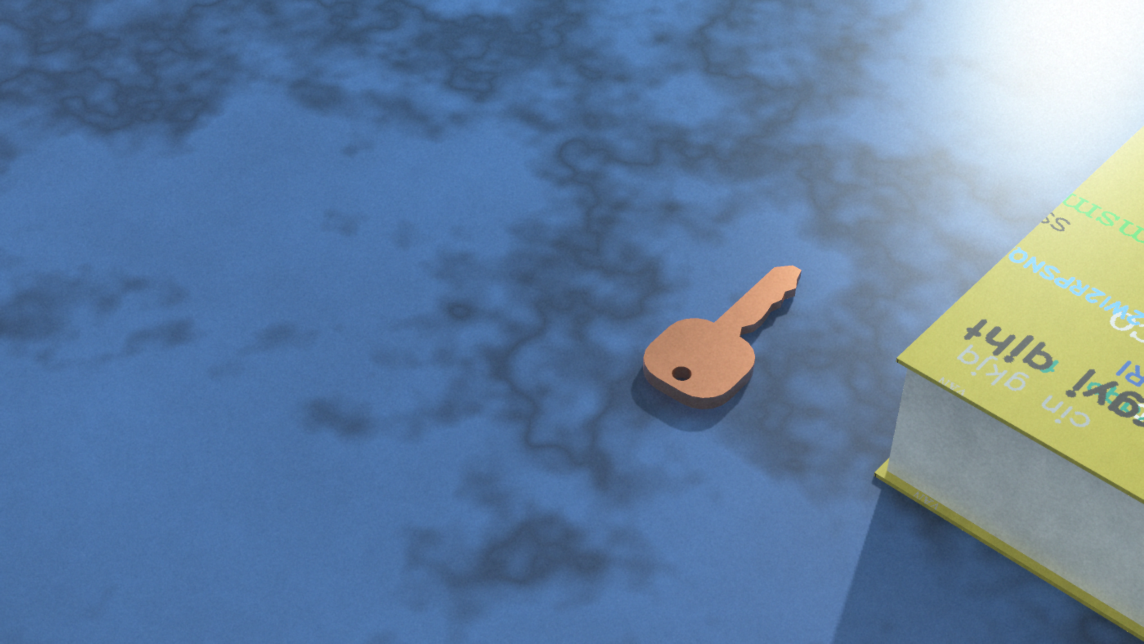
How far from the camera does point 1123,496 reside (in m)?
0.312

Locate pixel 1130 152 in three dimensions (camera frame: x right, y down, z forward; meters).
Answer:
(0.113, -0.034, 0.372)

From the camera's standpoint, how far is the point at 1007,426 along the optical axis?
0.322 meters

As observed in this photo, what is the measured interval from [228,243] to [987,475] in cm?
17.0

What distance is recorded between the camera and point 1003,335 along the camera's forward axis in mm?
333

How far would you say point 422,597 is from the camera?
1.083 feet

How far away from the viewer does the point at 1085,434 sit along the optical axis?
316 mm

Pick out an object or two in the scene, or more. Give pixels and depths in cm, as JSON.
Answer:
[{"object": "key", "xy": [716, 346], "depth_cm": 37.2}]

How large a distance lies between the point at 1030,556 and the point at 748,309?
0.260 feet

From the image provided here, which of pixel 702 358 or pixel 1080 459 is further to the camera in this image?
pixel 702 358

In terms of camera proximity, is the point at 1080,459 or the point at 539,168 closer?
the point at 1080,459

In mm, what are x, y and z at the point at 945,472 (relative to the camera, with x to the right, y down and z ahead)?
(69, 28, 340)

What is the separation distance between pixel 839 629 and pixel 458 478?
78mm

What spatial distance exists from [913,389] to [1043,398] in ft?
0.078

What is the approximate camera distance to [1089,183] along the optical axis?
36.4 centimetres

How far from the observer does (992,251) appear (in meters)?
0.398

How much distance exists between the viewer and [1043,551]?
333mm
